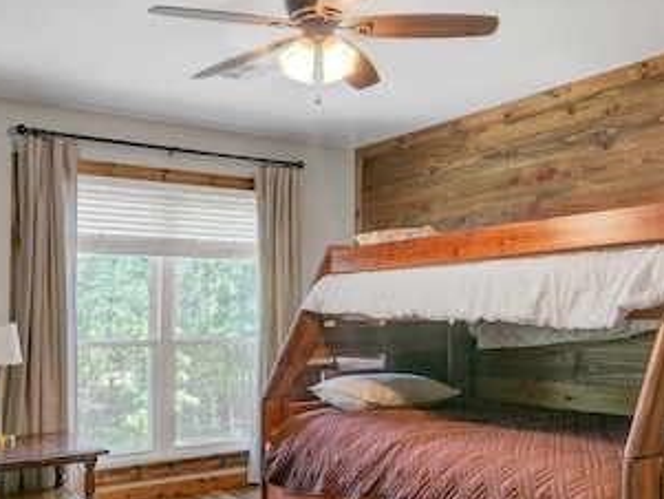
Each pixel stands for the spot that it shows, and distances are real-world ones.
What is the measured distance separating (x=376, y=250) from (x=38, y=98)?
2.14 m

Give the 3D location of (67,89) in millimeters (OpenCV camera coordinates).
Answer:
(-1416, -844, 4021)

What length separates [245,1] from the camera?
2952 millimetres

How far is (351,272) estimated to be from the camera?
11.7 feet

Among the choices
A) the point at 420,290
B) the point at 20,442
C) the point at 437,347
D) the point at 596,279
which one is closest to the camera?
the point at 596,279

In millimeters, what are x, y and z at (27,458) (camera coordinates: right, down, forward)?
(-1398, 956, 3293)

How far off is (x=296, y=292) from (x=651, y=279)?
308cm

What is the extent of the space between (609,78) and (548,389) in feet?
5.21

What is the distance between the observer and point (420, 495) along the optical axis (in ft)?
8.61

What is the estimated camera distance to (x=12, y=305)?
4071mm

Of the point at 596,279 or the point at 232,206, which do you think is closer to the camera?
the point at 596,279

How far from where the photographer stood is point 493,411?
3655 millimetres

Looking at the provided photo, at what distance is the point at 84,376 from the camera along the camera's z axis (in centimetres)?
435

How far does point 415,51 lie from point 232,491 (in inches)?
114

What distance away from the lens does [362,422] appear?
3.23 meters

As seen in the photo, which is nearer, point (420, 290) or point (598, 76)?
point (420, 290)

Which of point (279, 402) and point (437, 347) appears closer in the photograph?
point (279, 402)

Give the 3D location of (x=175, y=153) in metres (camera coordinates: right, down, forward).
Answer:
(-0.98, -0.59, 4.71)

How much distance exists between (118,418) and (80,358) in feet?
1.44

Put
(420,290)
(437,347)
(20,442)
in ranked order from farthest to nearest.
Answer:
1. (437,347)
2. (20,442)
3. (420,290)

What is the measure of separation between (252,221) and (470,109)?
5.10ft

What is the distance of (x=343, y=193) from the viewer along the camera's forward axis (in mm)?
5455

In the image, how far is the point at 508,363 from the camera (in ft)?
13.9
